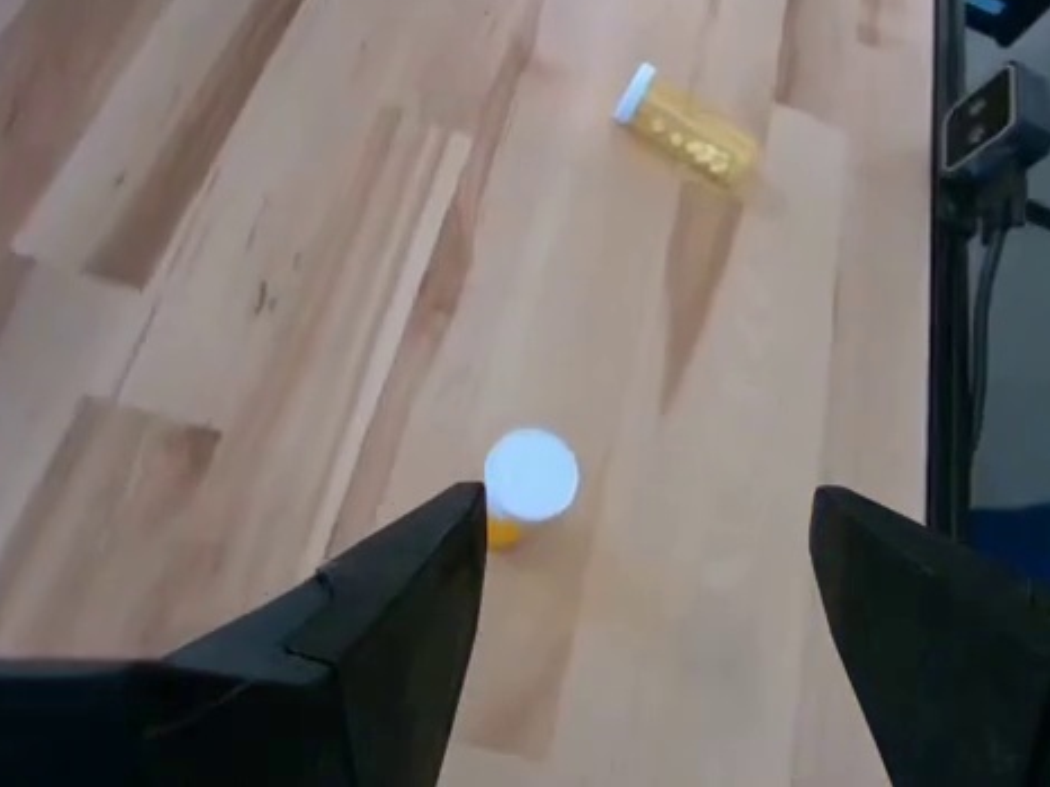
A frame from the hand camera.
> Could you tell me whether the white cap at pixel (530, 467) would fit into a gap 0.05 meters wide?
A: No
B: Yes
B
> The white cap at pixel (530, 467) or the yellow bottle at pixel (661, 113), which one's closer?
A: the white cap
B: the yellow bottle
A
